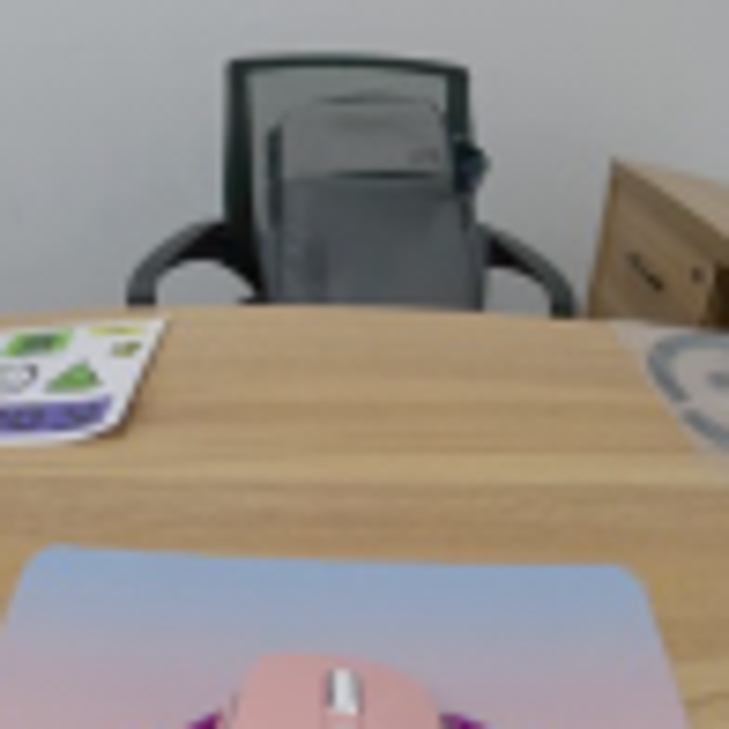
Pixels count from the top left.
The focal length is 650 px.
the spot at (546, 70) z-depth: 139 cm
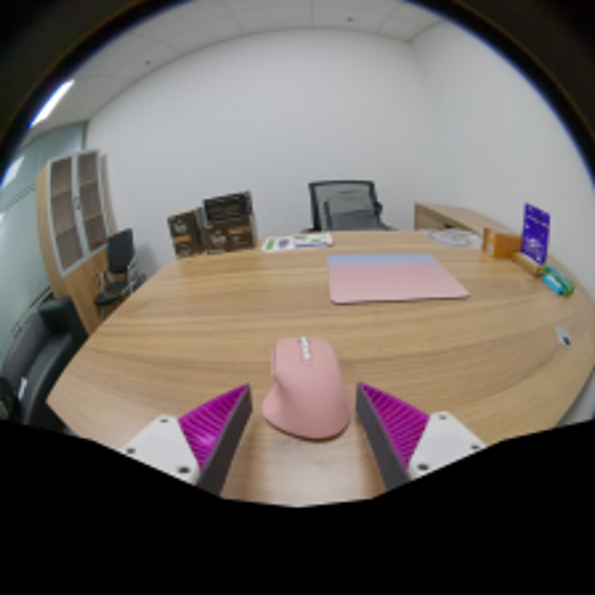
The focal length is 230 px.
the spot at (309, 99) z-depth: 130 cm
